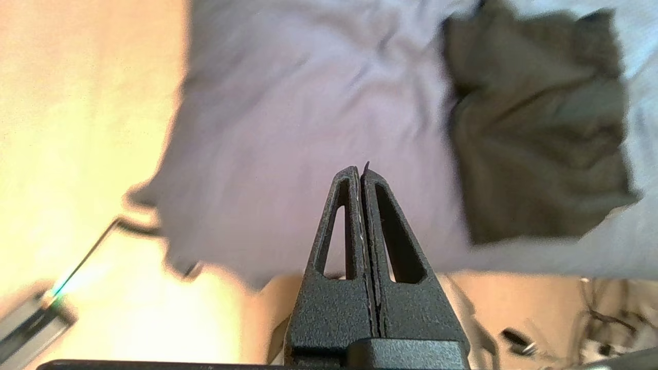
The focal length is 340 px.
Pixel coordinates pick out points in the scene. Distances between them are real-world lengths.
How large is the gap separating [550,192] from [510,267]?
11.3cm

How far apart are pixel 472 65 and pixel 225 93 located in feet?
0.975

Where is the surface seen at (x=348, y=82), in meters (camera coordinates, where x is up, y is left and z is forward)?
(0.120, -0.022, 0.376)

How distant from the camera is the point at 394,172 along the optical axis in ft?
1.246

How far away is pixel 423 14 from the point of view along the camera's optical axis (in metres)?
0.410

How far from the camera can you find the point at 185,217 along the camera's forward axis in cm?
35.8

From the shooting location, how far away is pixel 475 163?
1.329 ft

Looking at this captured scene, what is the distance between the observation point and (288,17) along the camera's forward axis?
36.4cm

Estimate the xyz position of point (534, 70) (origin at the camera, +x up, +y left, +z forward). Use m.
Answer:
(0.152, -0.262, 0.420)

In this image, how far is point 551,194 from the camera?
1.385 ft

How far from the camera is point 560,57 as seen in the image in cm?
43.6

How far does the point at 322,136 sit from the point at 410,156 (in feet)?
0.347

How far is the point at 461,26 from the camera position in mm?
418

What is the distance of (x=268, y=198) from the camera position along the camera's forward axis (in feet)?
1.176

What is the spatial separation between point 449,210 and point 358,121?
15.1 centimetres

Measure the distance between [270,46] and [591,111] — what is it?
1.396 feet

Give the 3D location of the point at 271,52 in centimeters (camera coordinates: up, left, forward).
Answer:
(14.7, 6.2, 35.8)

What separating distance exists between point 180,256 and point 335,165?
202 millimetres
